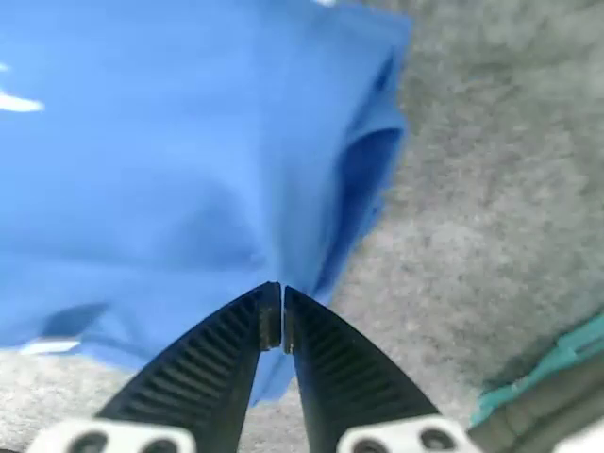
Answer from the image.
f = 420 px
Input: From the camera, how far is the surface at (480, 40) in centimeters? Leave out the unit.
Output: 10.2
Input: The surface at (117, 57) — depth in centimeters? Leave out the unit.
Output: 10.8
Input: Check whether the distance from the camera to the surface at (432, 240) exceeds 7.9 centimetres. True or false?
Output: True.
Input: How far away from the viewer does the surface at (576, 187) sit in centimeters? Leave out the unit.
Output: 12.4
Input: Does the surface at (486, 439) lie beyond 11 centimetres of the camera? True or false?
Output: True.
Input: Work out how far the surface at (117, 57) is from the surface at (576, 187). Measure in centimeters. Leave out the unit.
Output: 13.1
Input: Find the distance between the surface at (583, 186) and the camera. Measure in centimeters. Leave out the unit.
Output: 12.4
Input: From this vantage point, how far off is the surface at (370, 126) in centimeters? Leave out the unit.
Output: 11.1
